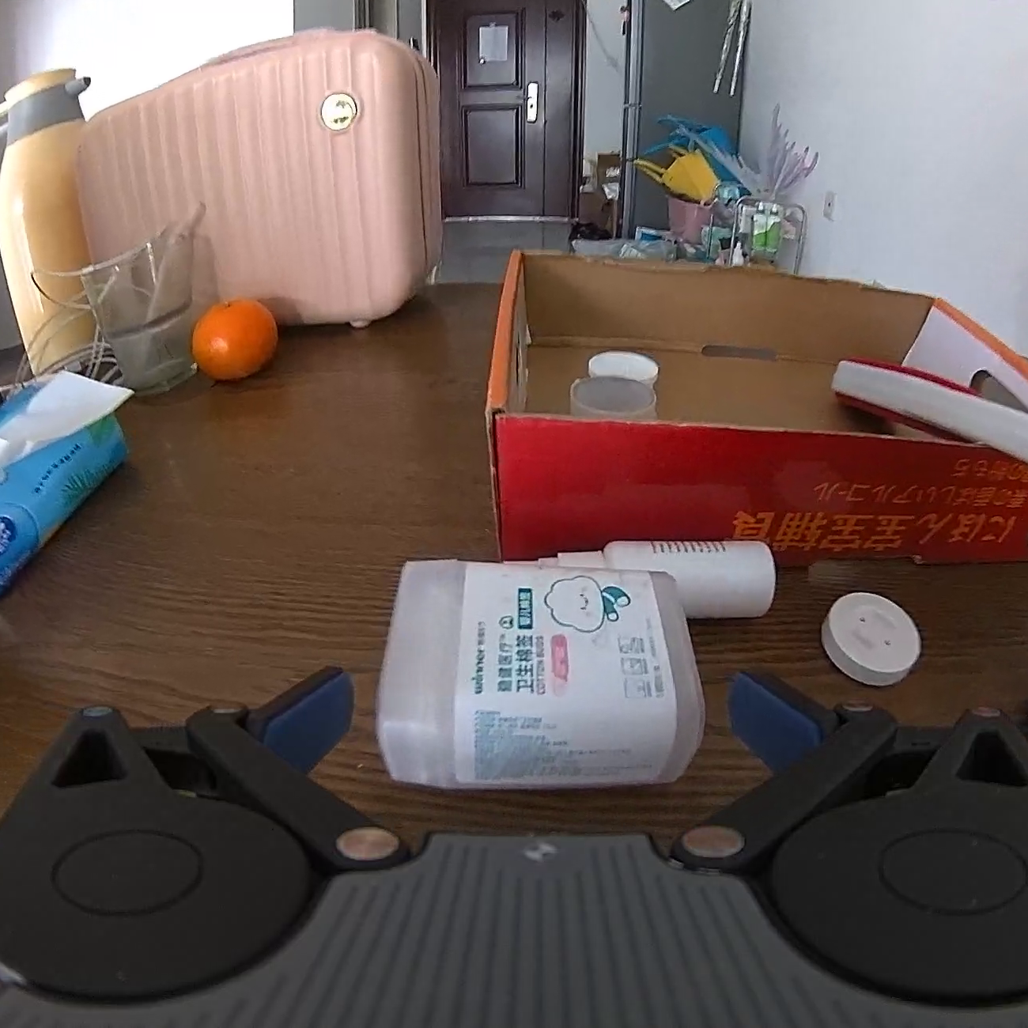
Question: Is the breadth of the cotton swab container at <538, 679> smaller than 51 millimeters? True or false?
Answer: False

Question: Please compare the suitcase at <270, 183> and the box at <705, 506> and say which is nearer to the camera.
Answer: The box

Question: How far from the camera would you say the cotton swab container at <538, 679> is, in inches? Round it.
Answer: Roughly 6 inches

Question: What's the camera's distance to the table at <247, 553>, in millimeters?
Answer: Roughly 242 millimeters

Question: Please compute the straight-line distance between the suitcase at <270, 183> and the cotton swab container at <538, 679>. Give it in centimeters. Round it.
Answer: Roughly 40 centimeters

